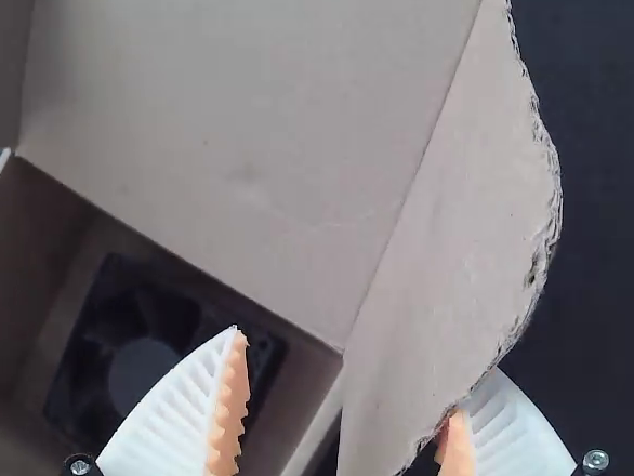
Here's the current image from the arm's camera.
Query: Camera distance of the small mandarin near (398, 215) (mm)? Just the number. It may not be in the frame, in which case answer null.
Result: null
Query: How far apart, point to point, are the point at (28, 88) and the point at (135, 79) (mm)? Just the number.
Result: 61
Query: Can you see a fan? Write 1 for yes and 0 for no.
Result: 1
